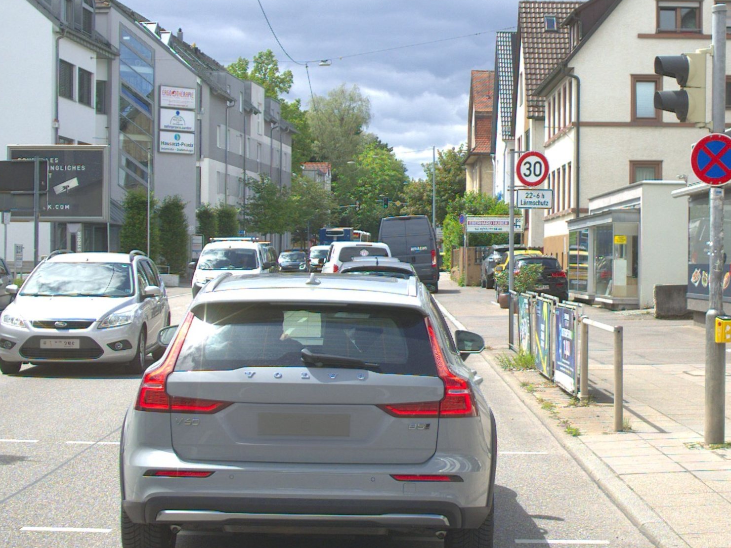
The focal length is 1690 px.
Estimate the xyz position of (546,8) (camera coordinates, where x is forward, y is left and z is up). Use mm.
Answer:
(76547, -8188, 11965)

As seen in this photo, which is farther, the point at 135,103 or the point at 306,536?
the point at 135,103

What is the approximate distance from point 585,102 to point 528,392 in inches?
1574

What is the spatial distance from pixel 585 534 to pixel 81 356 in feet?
39.6

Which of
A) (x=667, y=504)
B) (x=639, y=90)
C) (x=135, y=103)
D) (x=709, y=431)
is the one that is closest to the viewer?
(x=667, y=504)

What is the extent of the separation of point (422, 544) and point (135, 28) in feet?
241

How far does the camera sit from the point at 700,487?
37.2 feet

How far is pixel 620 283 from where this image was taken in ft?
155

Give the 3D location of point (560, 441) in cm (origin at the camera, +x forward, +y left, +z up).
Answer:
(1468, -170, -144)

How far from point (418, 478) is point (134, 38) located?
74.0m

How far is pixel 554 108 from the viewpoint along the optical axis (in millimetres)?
72125

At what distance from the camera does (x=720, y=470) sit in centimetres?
1207

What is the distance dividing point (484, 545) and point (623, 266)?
3382 centimetres

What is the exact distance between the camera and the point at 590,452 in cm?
1358

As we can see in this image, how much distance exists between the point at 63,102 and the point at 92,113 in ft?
12.2

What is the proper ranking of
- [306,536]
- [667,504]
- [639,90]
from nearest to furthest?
[306,536] < [667,504] < [639,90]

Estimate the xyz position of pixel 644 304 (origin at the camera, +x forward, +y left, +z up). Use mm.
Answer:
(41497, -6855, -748)

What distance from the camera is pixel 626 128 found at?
5636 cm

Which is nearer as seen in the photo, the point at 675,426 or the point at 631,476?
the point at 631,476

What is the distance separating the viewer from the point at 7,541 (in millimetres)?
9240

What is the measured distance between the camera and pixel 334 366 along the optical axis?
9169 millimetres

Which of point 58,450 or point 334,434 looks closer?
point 334,434

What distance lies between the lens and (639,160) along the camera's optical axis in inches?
2217
